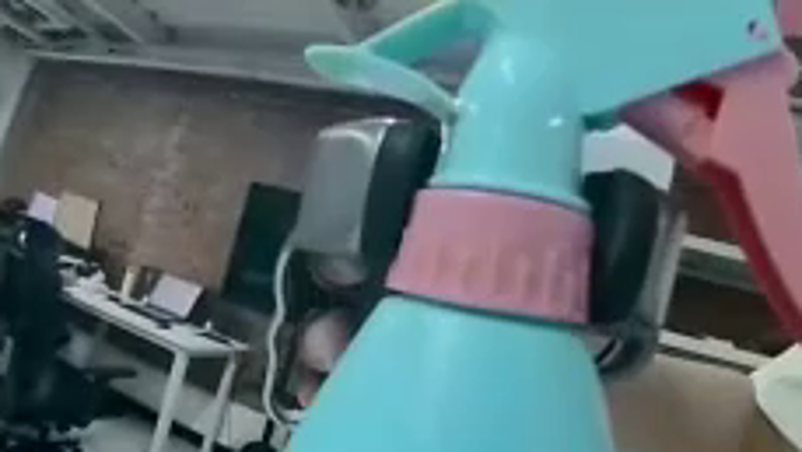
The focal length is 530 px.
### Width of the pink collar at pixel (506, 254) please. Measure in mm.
17 mm

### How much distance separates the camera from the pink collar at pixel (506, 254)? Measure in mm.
75 mm

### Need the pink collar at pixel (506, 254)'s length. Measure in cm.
3.0 cm

